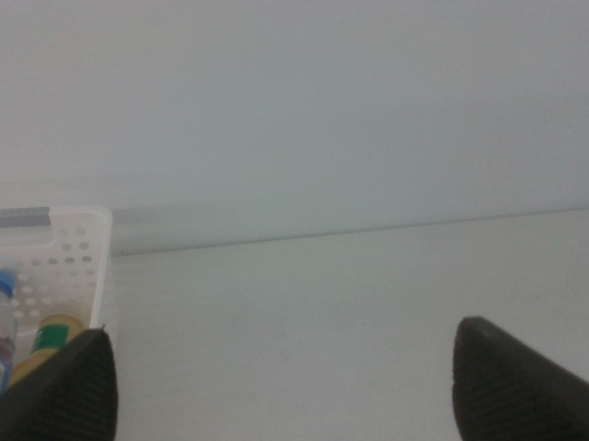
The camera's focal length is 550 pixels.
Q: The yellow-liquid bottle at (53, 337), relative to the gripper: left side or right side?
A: Left
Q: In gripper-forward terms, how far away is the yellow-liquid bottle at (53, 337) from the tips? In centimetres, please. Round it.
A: ~33 cm
